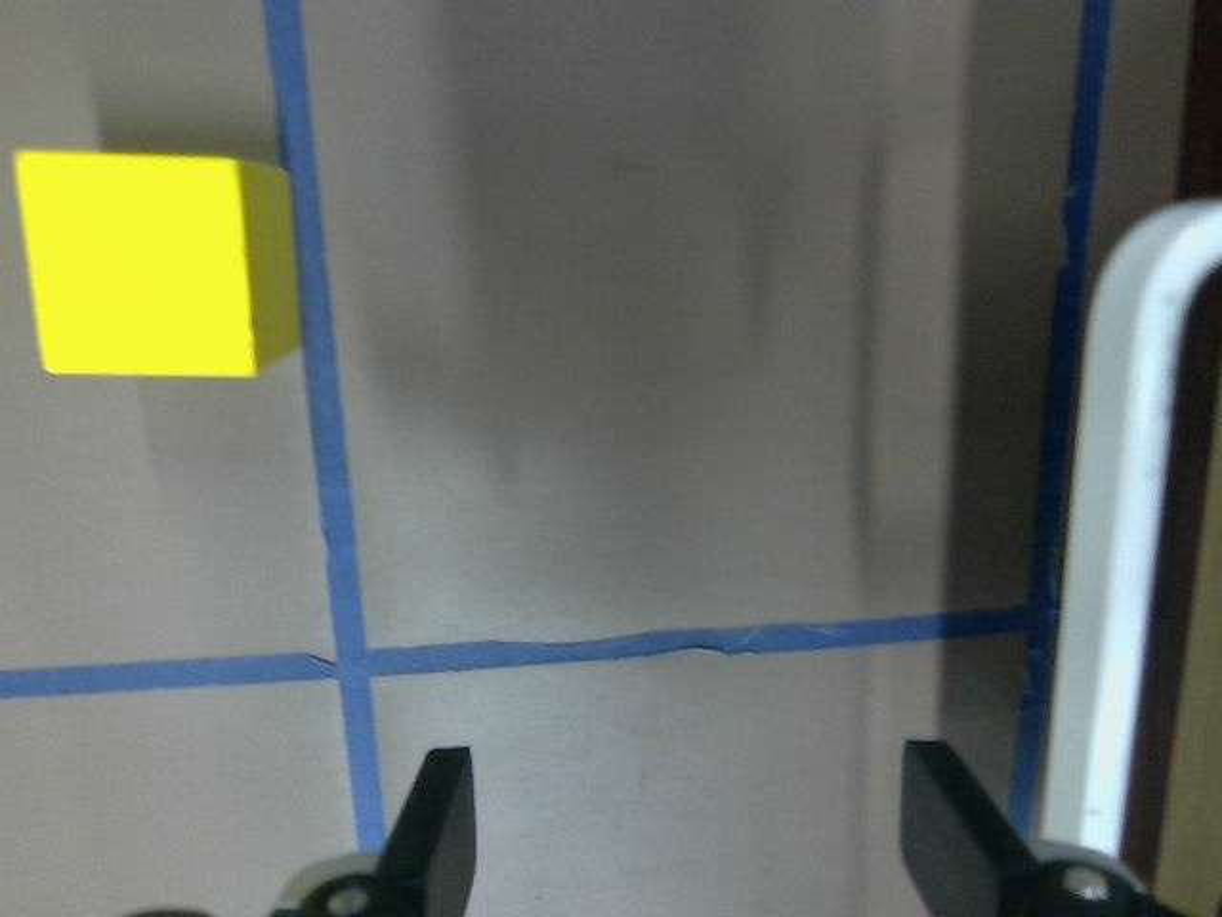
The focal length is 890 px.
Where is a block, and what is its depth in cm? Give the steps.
Pixel: (159, 256)
Endpoints: (29, 263), (294, 263)
Size in the image = 294 − 29 = 265 px
True size ≈ 6.4 cm
Depth = focal length × true size ÷ size in the image = 890 × 6.4 ÷ 265 = 21.5 cm
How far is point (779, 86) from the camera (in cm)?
26.5
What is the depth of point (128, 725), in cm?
29.0
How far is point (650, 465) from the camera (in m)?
0.289
